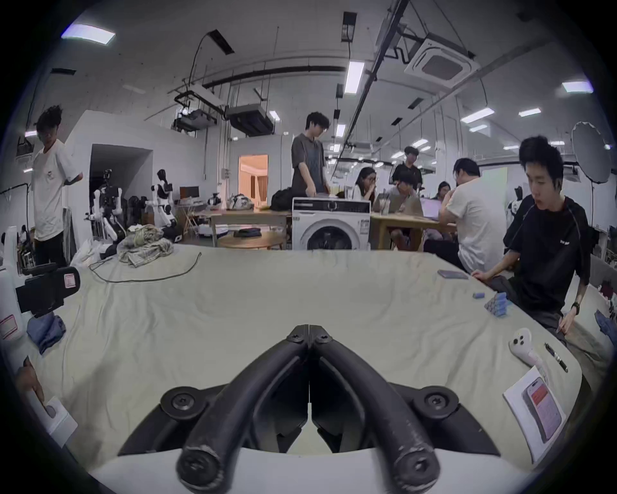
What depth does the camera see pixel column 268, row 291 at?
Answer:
about 0.5 metres
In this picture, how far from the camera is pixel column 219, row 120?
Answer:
about 4.7 metres
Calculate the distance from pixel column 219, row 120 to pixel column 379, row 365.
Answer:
about 7.1 metres
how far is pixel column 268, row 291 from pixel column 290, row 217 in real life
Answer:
about 1.0 metres
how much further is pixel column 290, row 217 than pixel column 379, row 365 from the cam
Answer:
about 1.2 metres
